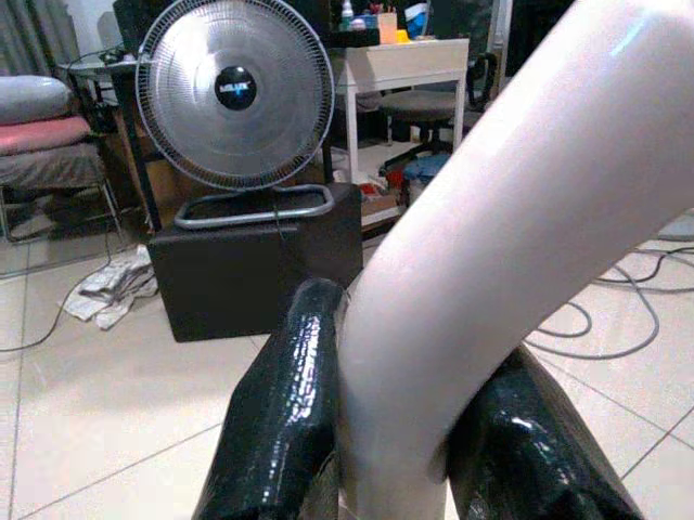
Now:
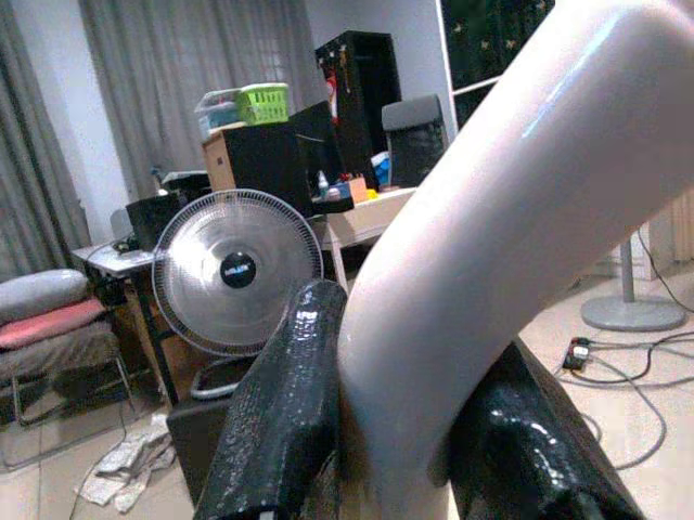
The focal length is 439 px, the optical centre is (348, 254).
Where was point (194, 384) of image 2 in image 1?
[179, 213]
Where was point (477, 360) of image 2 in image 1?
on the gripper
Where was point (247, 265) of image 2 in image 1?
[247, 84]
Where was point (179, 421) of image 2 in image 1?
[161, 247]
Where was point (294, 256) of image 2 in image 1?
[302, 85]
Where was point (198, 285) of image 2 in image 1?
[189, 101]
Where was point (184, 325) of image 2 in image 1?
[173, 148]
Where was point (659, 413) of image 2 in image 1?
[656, 315]
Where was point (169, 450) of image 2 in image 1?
[153, 280]
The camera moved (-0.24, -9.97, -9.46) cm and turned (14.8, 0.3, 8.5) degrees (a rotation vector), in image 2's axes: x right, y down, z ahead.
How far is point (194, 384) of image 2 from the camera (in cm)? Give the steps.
Same point in image 1: (179, 213)
Lens distortion: small
Corrected for the turn = (179, 213) rotated by (-14.8, -0.3, -8.5) degrees = (178, 353)
Disparity in y = 353 - 384 = -31 px
Pixels from centre = 353 - 254 = 99 px
Depth = (focal length × move down - pixels from centre × move ahead) / disparity = (439 × (-9.97) - 99 × (-9.46)) / (-31) = (-4376.83 - (-936.54)) / (-31) = -3440.29 / (-31) = 111.0 cm
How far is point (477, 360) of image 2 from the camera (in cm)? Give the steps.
Same point in image 1: it moves with the camera, so can't triangulate
Estimated depth ≈ 5.9 cm
